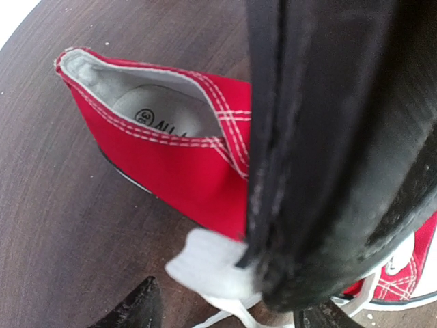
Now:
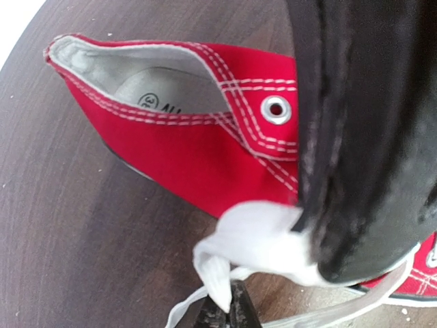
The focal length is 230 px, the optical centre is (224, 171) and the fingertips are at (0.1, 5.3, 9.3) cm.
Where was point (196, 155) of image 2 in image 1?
[192, 173]
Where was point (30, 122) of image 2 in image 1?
[21, 122]
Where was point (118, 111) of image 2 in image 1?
[124, 127]
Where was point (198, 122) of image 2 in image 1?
[196, 145]
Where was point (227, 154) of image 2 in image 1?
[219, 174]
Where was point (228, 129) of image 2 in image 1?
[221, 152]
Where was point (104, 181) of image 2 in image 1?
[96, 187]
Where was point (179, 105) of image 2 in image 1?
[173, 123]
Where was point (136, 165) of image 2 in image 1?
[133, 177]
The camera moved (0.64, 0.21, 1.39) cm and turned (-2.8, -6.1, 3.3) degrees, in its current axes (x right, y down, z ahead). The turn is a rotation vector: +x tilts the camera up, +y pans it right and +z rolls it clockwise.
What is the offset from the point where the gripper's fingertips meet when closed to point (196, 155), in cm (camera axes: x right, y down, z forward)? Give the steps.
Match in image 1: (192, 173)
Lens distortion: small
With the camera's turn undone = (192, 173) rotated by (2.8, 6.1, -3.3) degrees = (217, 163)
Disparity in x = 217 - 196 = 21 px
Pixels from centre = 217 - 224 = -7 px
Depth = (focal length · move right - pixels from centre · move ahead) / disparity = (230 · 0.64 - (-7) · 1.39) / 21 = (147.2 - (-9.73)) / 21 = 156.93 / 21 = 7.5 cm
Right of the camera = (x - centre x) · depth / focal length = (196 - 224) · 7.5 / 230 = -0.9 cm
Down from the camera = (y - centre y) · depth / focal length = (155 - 171) · 7.5 / 230 = -0.5 cm
Offset = (right, down, depth) - fingertips = (-0.9, -0.5, 7.5) - (0.1, 5.3, 9.3) = (-1.0, -5.8, -1.8) cm
Between the fingers? no
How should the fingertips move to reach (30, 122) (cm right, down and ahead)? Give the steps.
Match in image 1: (21, 122)
Lens distortion: too large to triangulate
Depth by eye ≈ 17.7 cm
Right of the camera ≈ -20.2 cm
Down from the camera ≈ -5.0 cm
Offset = (right, down, depth) - fingertips = (-20.2, -5.0, 17.7) - (0.1, 5.3, 9.3) = (-20.3, -10.3, 8.4) cm
Between the fingers? no
